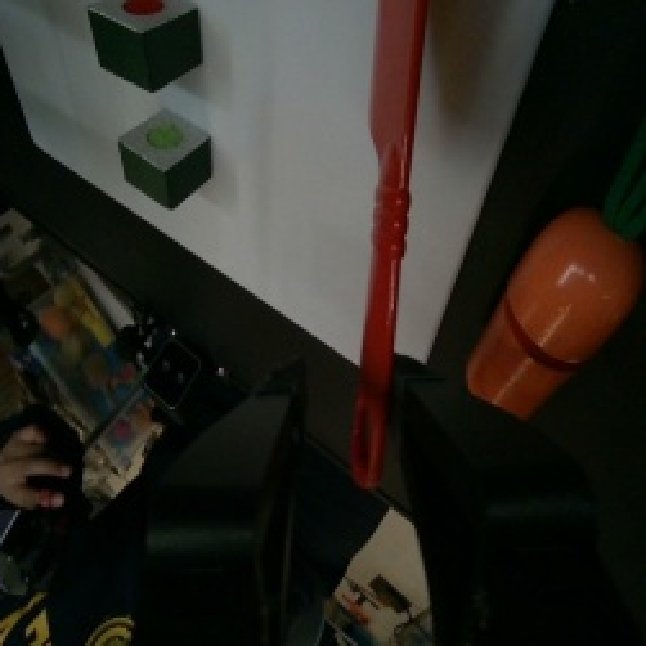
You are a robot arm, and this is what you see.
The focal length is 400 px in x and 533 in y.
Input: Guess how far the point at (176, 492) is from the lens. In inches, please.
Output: It's about 2.9 in away.
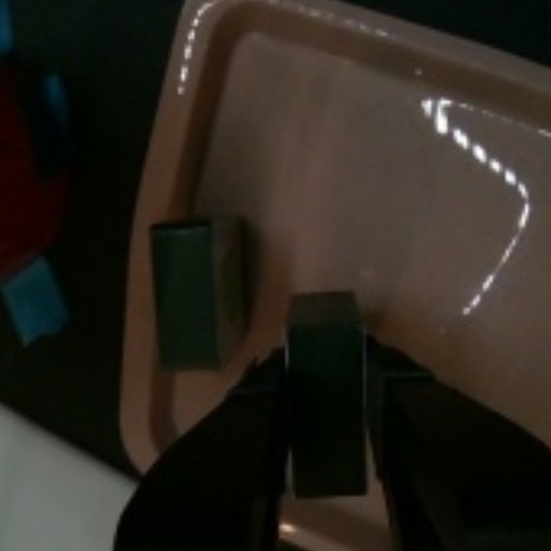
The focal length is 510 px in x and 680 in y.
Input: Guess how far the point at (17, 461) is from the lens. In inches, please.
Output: It's about 8.8 in away.
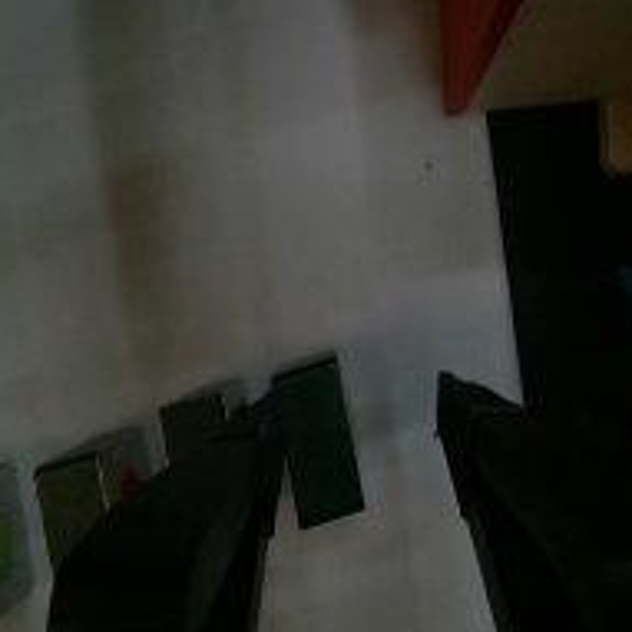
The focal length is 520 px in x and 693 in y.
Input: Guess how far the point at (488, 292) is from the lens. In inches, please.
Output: It's about 7.3 in away.
